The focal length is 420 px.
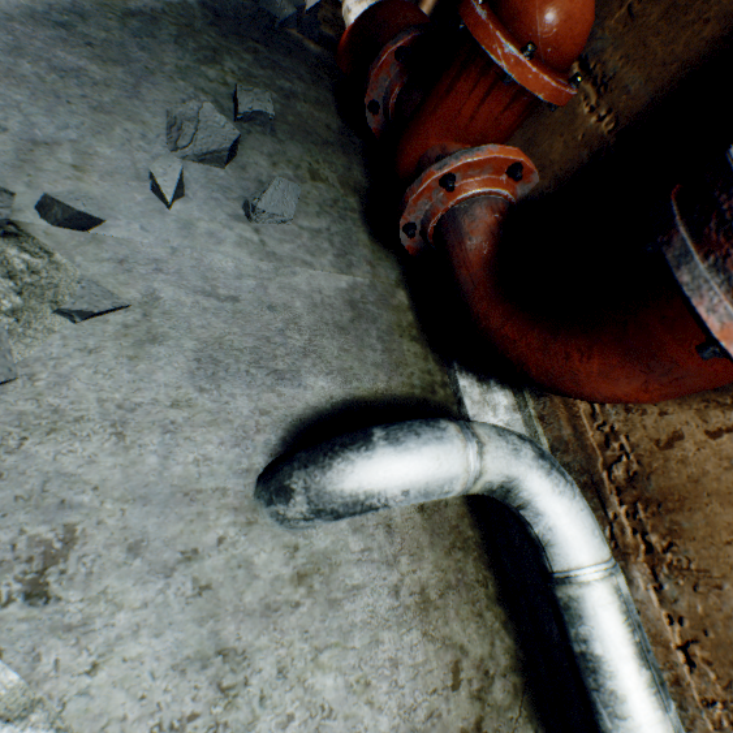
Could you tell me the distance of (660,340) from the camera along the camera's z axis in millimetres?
618

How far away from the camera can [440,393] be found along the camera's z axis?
1153mm

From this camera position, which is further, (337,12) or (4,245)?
(337,12)

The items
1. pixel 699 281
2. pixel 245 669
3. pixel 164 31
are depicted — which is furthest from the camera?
pixel 164 31

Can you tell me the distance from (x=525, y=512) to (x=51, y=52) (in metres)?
1.53

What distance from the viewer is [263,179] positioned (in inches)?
46.9

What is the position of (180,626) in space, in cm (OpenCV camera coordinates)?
(-29, 41, 67)

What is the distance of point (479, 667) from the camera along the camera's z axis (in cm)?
87

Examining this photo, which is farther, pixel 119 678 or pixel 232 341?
pixel 232 341

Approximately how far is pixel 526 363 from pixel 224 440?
0.62 meters

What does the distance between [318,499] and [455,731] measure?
21.1 inches

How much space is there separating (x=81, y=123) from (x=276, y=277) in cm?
57

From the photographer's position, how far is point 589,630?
2.43 ft

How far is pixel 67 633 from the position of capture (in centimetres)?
61

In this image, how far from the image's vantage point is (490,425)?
2.68 feet

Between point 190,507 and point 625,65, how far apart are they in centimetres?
126

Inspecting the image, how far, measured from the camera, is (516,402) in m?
1.07

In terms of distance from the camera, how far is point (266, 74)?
55.7 inches

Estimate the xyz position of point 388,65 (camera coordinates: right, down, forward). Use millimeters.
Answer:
(67, -887, 1210)

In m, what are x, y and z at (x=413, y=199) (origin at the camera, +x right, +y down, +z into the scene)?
(0.12, -0.42, 1.03)

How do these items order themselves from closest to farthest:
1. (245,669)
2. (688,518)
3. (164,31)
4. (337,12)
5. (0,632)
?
(0,632), (245,669), (688,518), (164,31), (337,12)

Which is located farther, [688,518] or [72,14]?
[72,14]

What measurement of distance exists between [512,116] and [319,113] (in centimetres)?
74
